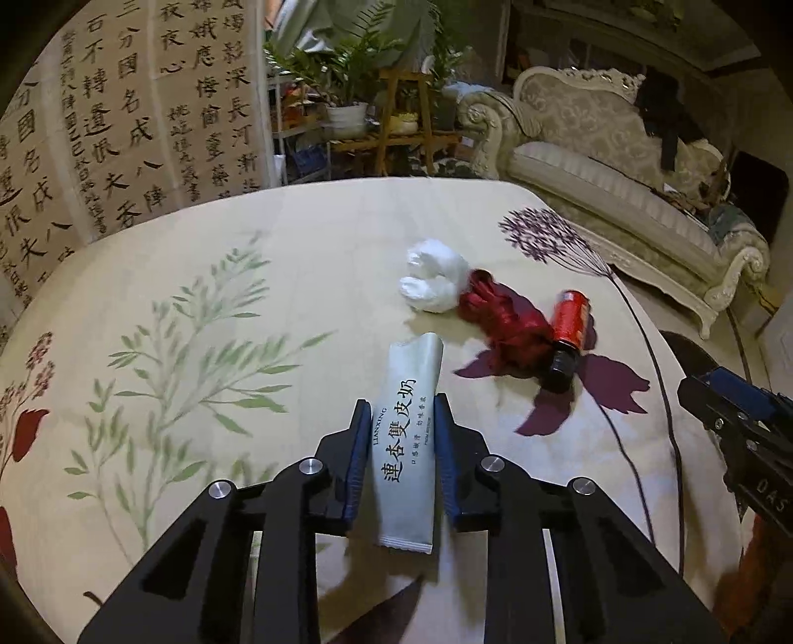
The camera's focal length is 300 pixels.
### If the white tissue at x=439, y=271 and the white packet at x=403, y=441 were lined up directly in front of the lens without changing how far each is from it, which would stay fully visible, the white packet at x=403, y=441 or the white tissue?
the white packet

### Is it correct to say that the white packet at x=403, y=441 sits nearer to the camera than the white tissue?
yes

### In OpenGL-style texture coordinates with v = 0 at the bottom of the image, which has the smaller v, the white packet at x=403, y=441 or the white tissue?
the white packet

